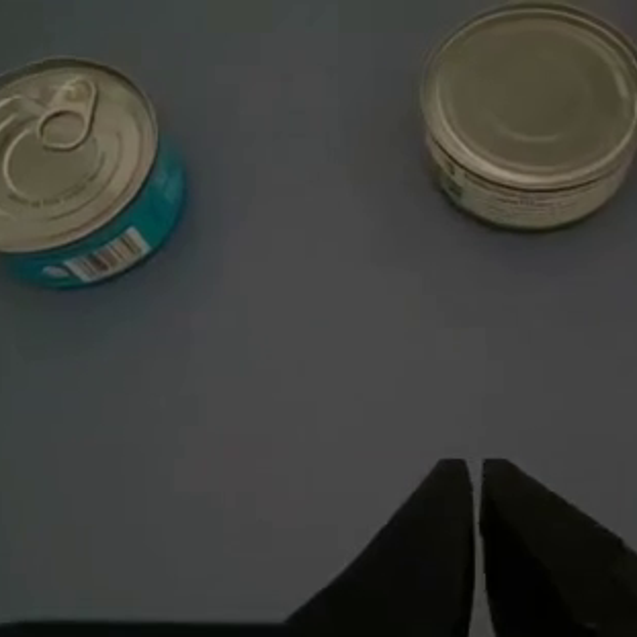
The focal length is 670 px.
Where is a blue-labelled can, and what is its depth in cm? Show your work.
Position in the image: (56, 166)
Edge pixels: (5, 74), (106, 278)
Apparent span = √((106 − 5)² + (278 − 74)²) = 228 px
True span ≈ 9.2 cm
Depth = focal length × true span / apparent span = 670 × 9.2 / 228 = 27.0 cm
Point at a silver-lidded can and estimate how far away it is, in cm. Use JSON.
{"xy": [537, 82], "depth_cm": 24.8}
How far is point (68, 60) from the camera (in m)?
0.261
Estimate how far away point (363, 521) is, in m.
0.231
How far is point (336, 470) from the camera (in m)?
0.237
